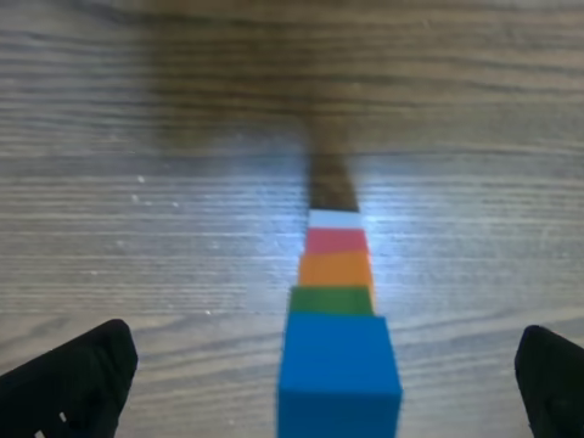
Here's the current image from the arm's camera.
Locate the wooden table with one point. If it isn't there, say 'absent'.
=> <568, 172>
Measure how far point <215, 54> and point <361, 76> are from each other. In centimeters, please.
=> ~6.6 cm.
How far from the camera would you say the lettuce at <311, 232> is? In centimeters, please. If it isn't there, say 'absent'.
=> absent
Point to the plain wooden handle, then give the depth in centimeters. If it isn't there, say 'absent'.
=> absent
